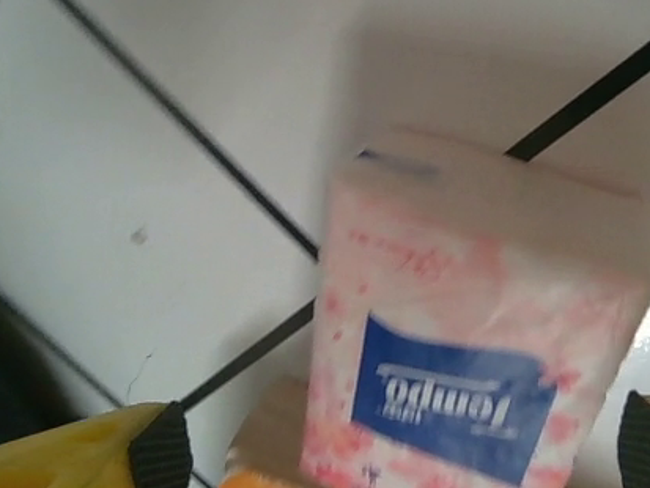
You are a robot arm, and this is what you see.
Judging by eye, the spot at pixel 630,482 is 88 millimeters from the camera.
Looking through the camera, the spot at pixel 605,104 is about 99 millimeters away.
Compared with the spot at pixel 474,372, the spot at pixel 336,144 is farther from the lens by 21 millimeters.
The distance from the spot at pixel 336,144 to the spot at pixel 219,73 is 28 millimeters.
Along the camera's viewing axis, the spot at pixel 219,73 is 127 millimeters out.
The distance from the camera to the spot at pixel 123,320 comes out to 181 millimeters.
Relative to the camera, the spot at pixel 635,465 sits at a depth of 86 millimeters.
